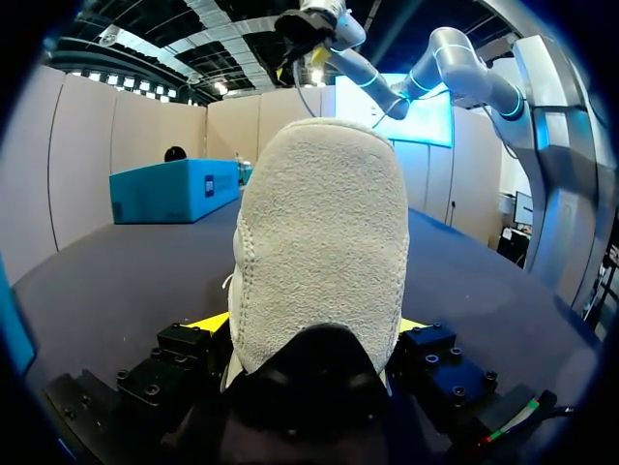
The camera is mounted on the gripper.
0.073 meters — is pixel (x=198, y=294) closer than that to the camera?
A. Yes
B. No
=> B. No
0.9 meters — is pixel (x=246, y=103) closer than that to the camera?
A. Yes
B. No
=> B. No
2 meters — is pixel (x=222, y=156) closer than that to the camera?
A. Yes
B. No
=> B. No
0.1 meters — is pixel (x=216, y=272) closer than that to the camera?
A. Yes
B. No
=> B. No
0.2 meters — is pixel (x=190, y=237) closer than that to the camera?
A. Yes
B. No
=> B. No
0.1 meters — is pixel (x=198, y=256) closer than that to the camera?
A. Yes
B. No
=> B. No
